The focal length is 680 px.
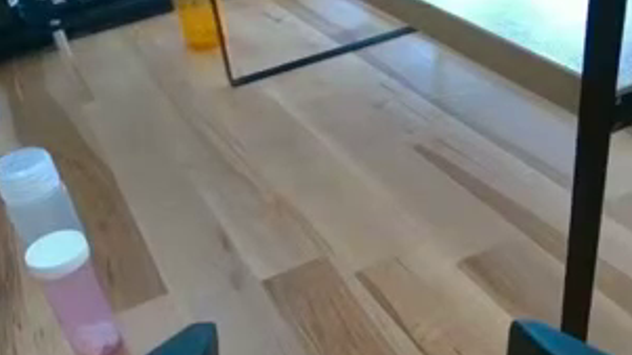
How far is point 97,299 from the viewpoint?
1.002 feet

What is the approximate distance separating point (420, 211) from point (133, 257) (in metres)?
0.166

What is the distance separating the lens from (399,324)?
314mm

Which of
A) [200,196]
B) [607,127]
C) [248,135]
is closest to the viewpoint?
[607,127]

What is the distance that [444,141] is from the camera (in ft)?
1.467

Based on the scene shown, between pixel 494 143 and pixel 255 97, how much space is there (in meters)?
0.197

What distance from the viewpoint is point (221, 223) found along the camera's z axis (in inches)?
15.73

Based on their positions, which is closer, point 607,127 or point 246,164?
point 607,127

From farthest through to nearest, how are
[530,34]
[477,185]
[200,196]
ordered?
[200,196]
[477,185]
[530,34]

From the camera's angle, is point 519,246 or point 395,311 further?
point 519,246

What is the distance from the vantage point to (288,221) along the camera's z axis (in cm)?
39.3

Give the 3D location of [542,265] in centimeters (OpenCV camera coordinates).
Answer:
(11.3, 4.4, 33.6)

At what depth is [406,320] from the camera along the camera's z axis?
0.315 m

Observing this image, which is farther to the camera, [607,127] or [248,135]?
[248,135]

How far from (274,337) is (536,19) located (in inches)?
7.19

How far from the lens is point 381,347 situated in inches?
11.90

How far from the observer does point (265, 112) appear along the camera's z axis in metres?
0.515

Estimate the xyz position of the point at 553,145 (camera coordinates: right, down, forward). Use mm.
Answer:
(148, -19, 428)

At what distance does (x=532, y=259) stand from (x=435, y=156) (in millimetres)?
112

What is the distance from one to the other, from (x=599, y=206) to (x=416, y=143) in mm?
265

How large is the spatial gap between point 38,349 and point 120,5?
0.490 meters

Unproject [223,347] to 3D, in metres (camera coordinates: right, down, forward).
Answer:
(-0.044, 0.080, 0.314)

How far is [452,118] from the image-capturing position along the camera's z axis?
1.552 feet
